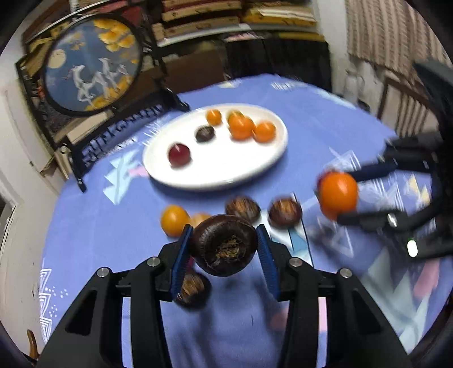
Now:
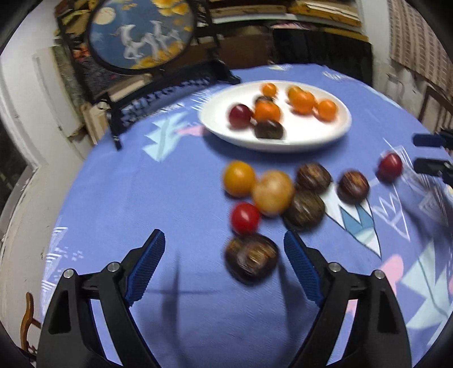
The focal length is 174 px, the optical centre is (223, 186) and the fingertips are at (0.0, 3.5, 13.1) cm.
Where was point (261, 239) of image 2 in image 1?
[191, 275]
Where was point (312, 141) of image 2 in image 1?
[243, 175]
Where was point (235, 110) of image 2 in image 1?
[173, 150]
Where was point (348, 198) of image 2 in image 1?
[279, 225]
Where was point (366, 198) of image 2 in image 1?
[301, 220]
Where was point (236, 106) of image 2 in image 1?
[174, 146]
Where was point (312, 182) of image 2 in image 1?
[238, 217]
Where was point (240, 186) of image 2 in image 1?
[174, 228]
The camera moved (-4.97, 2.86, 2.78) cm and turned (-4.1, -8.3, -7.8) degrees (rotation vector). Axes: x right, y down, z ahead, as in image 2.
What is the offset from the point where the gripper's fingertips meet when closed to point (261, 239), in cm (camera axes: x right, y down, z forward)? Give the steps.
Match in image 1: (191, 275)
Lens distortion: too large to triangulate
Depth by eye ≈ 13.2 cm
Right of the camera ≈ 3.0 cm
Down from the camera ≈ 4.2 cm
Offset = (right, down, depth) - fingertips = (3.0, 4.2, 13.2) - (0.0, 3.5, 13.1) = (3.0, 0.7, 0.1) cm
Between the fingers? maybe
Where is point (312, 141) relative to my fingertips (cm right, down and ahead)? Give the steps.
Match in image 1: (243, 175)
Lens distortion: too large to triangulate
Depth by eye ≈ 17.3 cm
Right of the camera ≈ 9.9 cm
Down from the camera ≈ -5.0 cm
Offset = (right, down, depth) - fingertips = (9.9, -5.0, 17.3) - (0.0, 3.5, 13.1) = (9.9, -8.5, 4.2) cm
Between the fingers? no
